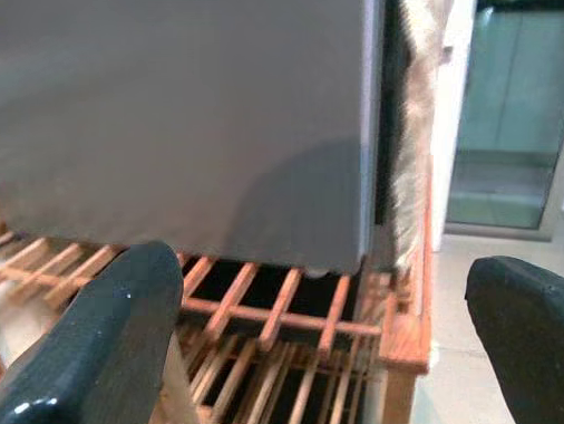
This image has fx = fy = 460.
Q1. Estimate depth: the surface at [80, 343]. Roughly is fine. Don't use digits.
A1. Sixty-two millimetres.

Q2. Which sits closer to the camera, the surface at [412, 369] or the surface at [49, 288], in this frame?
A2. The surface at [412, 369].

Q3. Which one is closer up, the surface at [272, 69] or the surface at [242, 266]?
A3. The surface at [272, 69].

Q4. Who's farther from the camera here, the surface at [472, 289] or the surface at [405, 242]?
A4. The surface at [405, 242].

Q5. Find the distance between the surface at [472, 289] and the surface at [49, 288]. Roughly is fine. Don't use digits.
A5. Four hundred thirty-six millimetres.

